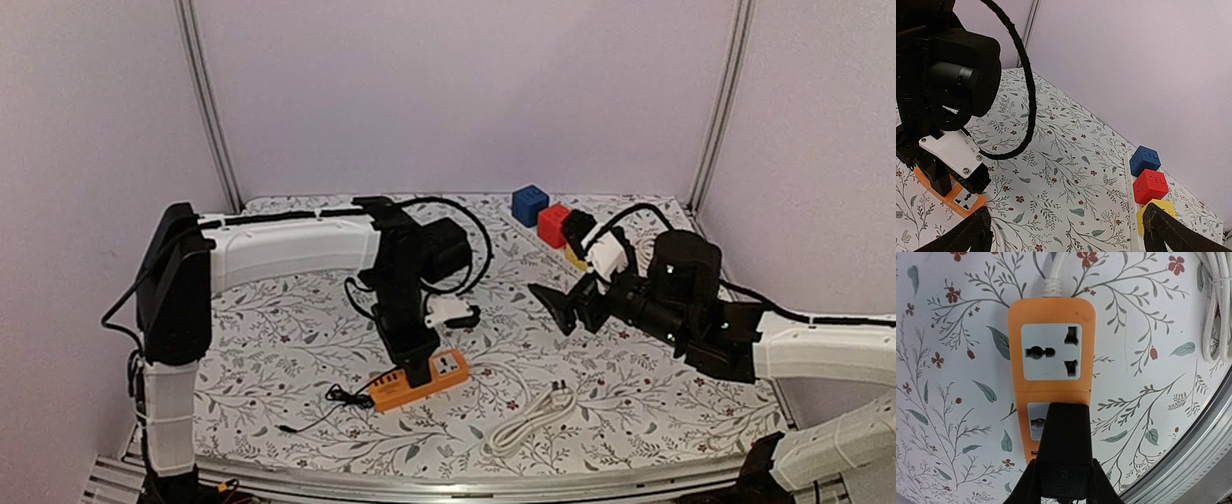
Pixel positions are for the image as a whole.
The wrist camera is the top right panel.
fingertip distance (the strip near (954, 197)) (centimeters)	25.7
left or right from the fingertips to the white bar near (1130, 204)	right
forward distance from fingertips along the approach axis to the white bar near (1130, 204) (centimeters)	19.8
